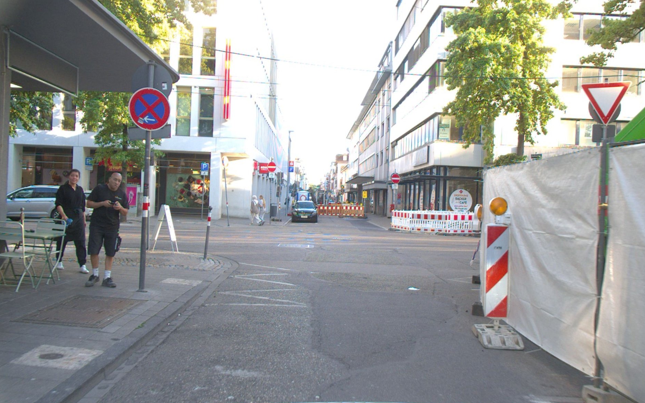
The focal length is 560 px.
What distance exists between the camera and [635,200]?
155 inches

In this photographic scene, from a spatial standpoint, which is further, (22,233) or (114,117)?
(114,117)

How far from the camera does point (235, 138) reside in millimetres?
32852

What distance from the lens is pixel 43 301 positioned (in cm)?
723

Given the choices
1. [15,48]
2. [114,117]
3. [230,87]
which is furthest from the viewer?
[230,87]

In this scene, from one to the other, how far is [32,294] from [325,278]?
5308 millimetres

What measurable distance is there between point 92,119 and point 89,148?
6378mm

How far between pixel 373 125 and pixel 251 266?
58835 millimetres

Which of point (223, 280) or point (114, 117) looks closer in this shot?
point (223, 280)

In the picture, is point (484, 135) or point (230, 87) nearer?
point (484, 135)

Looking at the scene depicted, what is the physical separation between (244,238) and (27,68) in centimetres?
1341

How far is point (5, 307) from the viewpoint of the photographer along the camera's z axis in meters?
6.73

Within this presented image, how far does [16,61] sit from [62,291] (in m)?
3.24

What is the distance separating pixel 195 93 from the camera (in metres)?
32.7

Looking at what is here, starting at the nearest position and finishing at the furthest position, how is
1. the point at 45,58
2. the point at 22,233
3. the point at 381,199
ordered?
the point at 22,233
the point at 45,58
the point at 381,199

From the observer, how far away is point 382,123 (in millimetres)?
60801

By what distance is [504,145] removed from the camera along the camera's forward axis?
110 feet

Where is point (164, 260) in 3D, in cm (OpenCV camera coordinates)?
(-358, 128, 1269)

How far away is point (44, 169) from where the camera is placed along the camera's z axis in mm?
36352

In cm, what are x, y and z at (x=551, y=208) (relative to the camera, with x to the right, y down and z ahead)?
(225, 6, 542)

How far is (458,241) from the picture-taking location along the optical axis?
2333 cm

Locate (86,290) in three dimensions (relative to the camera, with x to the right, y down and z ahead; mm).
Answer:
(-3443, 1237, 8154)

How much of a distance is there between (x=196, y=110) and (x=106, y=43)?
25.1 m
